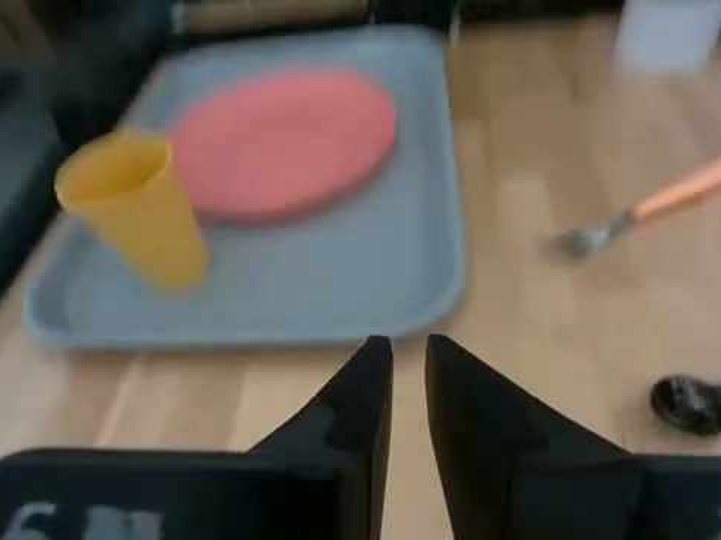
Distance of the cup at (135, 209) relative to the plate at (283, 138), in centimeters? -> Around 21.7 cm
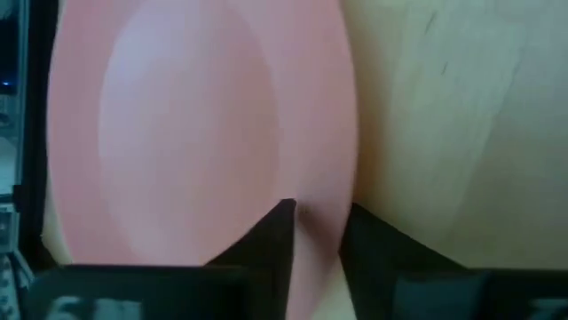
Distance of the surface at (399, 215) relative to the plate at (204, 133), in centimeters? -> Around 10.1 cm
